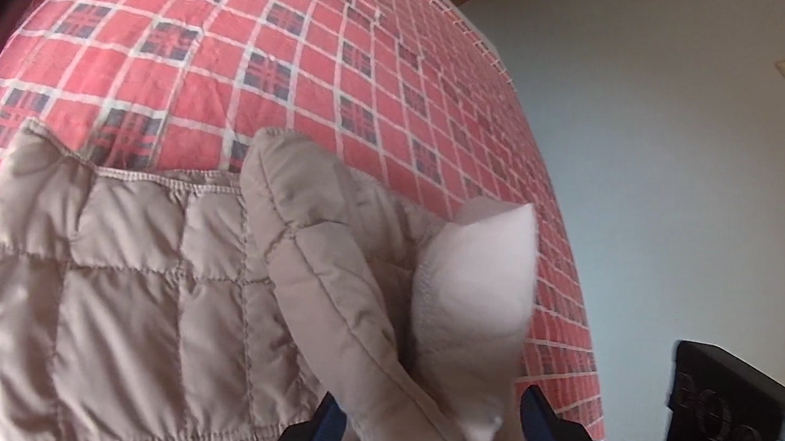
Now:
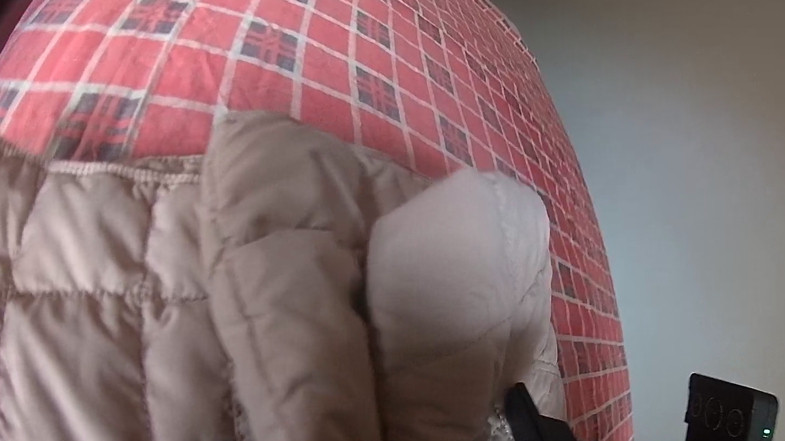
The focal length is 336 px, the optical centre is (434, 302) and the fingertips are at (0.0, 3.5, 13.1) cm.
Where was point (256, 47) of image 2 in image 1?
[256, 77]
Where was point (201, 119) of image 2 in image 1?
[213, 140]
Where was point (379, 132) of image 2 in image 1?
[359, 155]
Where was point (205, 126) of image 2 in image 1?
[216, 146]
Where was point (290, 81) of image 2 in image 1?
[284, 109]
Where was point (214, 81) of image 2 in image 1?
[222, 107]
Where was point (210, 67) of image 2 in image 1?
[219, 94]
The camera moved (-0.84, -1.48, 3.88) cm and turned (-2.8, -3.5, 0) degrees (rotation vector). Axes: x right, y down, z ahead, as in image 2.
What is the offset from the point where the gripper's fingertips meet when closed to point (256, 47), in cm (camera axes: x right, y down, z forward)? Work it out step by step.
Same point in image 1: (256, 77)
Lens distortion: too large to triangulate
Estimated depth ~ 14.8 cm
Right of the camera ~ -11.8 cm
Down from the camera ~ -16.9 cm
Offset = (right, down, depth) - fingertips = (-11.8, -16.9, 14.8) - (0.0, 3.5, 13.1) = (-11.8, -20.4, 1.7) cm
Would the fingertips close on that exact spot? no
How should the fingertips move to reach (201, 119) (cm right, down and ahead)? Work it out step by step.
Same point in image 1: (213, 140)
Lens distortion: too large to triangulate
Estimated depth ~ 12.2 cm
Right of the camera ~ -12.0 cm
Down from the camera ~ -9.5 cm
Offset = (right, down, depth) - fingertips = (-12.0, -9.5, 12.2) - (0.0, 3.5, 13.1) = (-12.0, -13.0, -0.9) cm
Would the fingertips close on that exact spot? no
